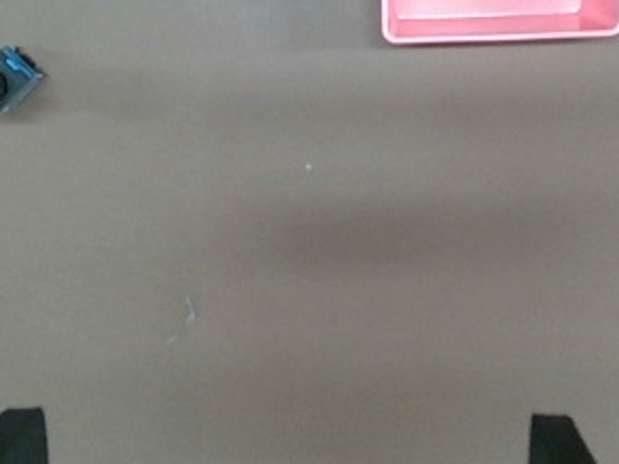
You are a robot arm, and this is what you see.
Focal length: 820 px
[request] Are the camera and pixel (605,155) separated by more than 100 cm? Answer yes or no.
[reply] no
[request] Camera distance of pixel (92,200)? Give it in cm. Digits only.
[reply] 59.7
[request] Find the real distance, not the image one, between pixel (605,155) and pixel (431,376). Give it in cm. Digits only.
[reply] 20.5
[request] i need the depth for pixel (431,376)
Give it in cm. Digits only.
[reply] 62.0
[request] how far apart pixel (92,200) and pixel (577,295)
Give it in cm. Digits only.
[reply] 35.6
